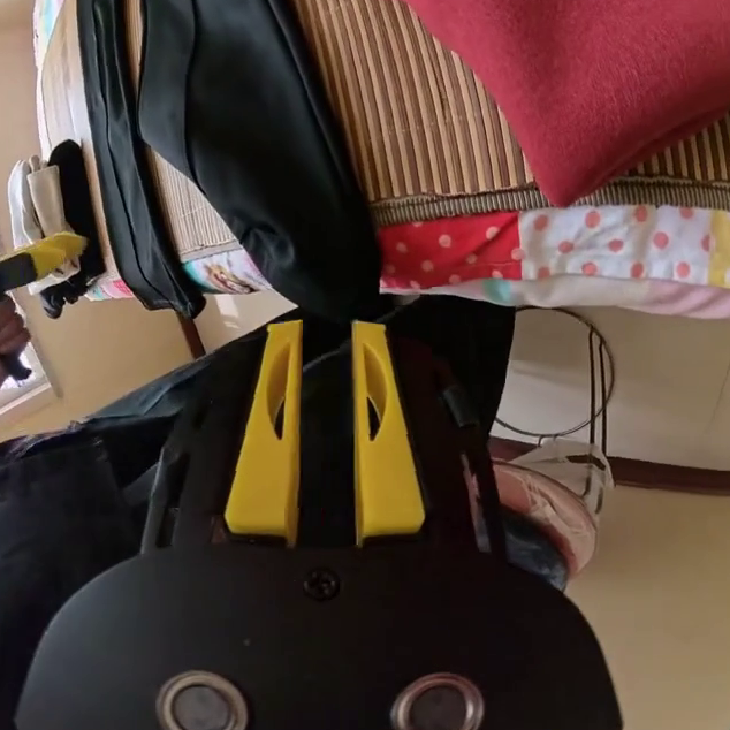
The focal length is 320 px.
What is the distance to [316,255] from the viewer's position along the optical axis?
208mm

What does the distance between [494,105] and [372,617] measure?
216 millimetres

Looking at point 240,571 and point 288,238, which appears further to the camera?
point 288,238

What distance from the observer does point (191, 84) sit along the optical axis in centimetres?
17.6

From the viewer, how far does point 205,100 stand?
0.180 metres

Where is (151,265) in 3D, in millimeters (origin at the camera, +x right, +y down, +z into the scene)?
(-297, -137, 373)

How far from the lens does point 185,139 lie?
0.654 feet

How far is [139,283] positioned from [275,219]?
390 mm

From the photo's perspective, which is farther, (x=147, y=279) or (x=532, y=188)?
(x=147, y=279)

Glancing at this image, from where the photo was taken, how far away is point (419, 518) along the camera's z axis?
6.5 cm

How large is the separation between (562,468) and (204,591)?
51.5 centimetres

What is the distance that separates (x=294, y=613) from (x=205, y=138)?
0.942ft

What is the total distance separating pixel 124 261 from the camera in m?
0.427

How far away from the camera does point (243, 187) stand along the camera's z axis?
0.648ft

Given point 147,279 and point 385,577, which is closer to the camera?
point 385,577

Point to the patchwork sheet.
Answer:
(644,236)

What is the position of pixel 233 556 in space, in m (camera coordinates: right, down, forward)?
(-0.022, 0.034, 0.049)

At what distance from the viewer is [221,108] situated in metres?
0.180
